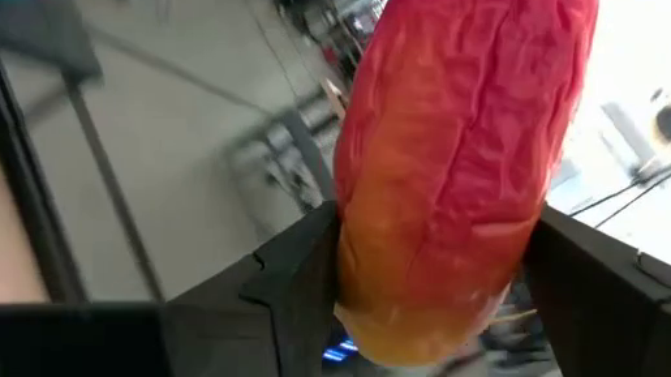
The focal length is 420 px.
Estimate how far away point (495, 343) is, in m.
2.503
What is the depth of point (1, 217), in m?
0.362
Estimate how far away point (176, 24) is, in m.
3.166
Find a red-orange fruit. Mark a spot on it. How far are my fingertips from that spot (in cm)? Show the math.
Where the fingertips would meet: at (426, 216), depth: about 10.9 cm
Red-orange fruit: at (456, 131), depth: about 8.3 cm
Ahead = object depth - fingertip depth = 8.3 - 10.9 = -2.6 cm
Right of the fingertips: about 0.3 cm
Down from the fingertips: about -2.1 cm
Straight-line distance = sqrt(ahead^2 + right^2 + down^2) = sqrt((-2.6)^2 + 0.3^2 + (-2.1)^2) = 3.4 cm
